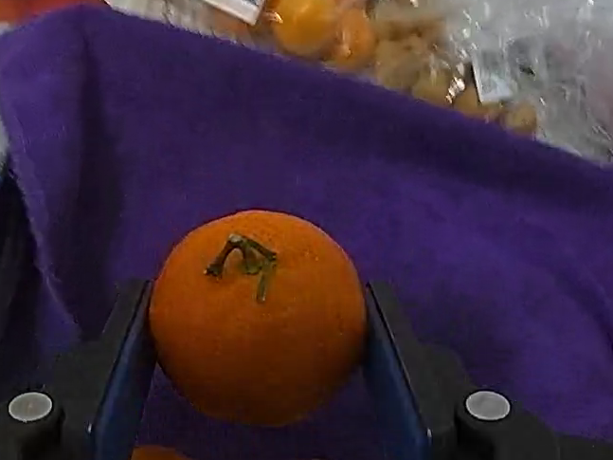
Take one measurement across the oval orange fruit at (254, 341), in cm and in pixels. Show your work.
Real size ~ 4.0 cm
Edges: (242, 422), (274, 213)
Size in pixels = sqrt((274 - 242)**2 + (422 - 213)**2) = 211 px
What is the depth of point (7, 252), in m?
0.129
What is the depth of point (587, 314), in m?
0.229
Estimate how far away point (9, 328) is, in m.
0.127
